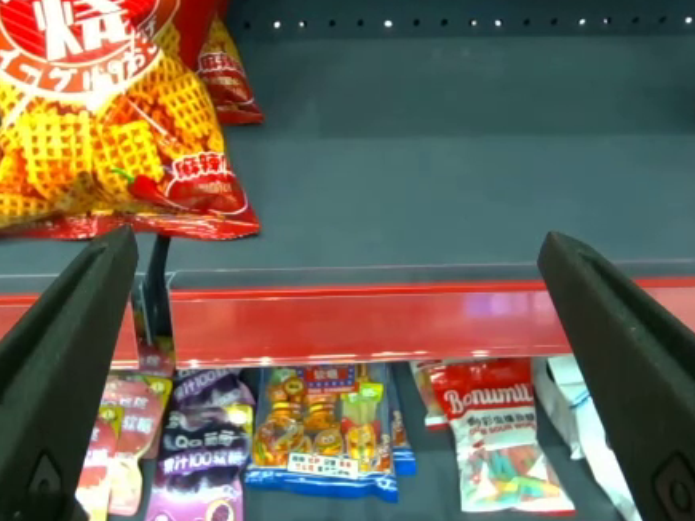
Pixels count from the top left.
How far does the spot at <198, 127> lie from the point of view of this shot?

25.8 centimeters.

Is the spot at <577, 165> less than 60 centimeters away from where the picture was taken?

Yes.

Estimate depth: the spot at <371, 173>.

32.2 centimeters.

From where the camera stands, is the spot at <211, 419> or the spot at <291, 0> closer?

The spot at <291, 0>.

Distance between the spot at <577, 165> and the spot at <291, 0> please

26.7 centimeters.

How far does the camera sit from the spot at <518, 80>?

42.4 centimeters.

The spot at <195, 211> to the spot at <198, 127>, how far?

4.2 centimeters.

